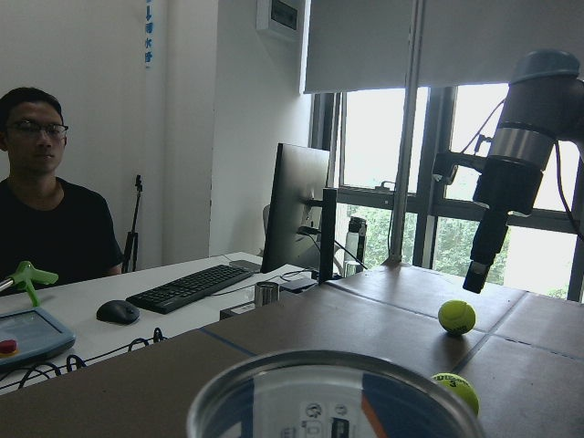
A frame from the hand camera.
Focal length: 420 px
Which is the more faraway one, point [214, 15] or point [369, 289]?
point [214, 15]
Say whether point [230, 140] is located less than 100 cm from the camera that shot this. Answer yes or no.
no
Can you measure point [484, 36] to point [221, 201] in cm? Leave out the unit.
167
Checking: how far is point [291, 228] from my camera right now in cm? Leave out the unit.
115
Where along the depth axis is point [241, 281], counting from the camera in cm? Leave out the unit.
140
